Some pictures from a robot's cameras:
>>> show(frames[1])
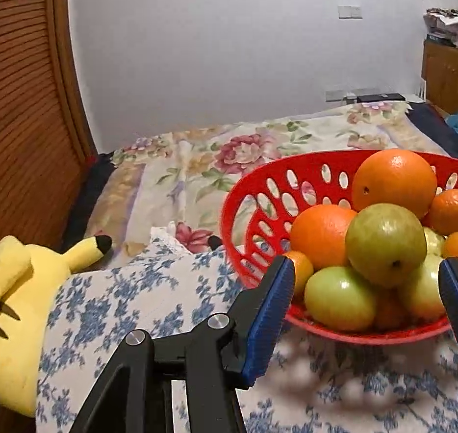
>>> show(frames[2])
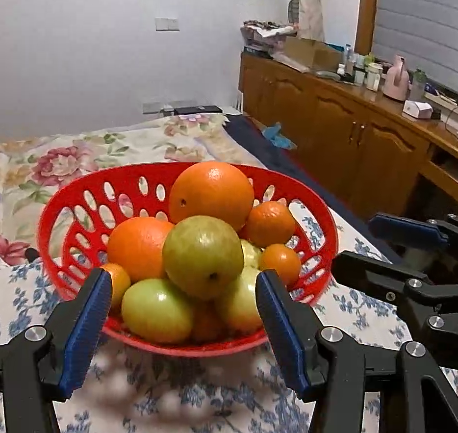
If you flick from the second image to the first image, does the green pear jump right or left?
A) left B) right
B
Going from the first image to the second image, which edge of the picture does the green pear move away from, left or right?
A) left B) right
B
